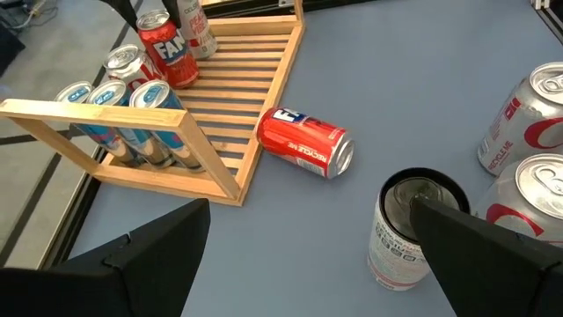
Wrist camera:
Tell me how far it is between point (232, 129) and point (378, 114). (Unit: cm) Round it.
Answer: About 23 centimetres, straight-line.
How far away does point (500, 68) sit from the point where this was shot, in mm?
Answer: I'd say 434 millimetres.
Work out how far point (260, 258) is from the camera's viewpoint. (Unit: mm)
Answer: Depth: 344 millimetres.
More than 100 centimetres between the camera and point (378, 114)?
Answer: no
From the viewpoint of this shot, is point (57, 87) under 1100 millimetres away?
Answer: no
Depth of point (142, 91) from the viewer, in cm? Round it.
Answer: Roughly 34 centimetres from the viewpoint.
